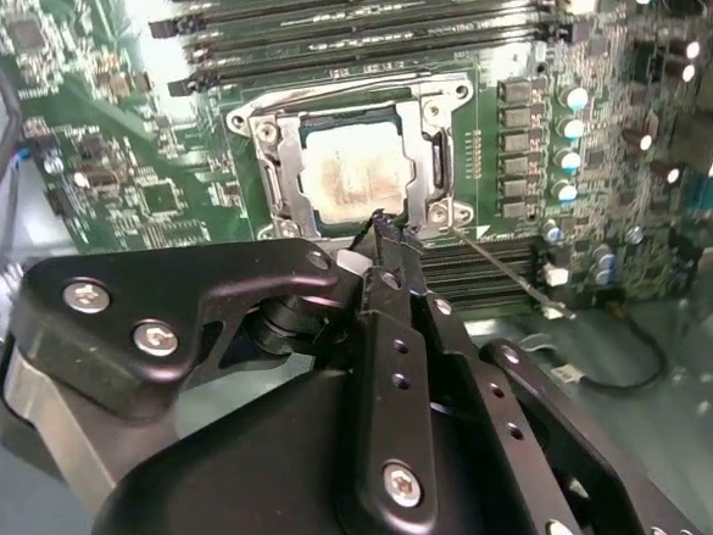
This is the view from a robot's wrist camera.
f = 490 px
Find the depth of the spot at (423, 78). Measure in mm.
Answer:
195 millimeters
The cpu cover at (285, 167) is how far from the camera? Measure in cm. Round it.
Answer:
21 centimeters
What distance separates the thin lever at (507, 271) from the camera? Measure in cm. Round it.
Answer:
24 centimeters
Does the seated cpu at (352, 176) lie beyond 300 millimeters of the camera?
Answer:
no
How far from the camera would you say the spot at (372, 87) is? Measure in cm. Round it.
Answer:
20 centimeters
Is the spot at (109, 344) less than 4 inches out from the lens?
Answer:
yes
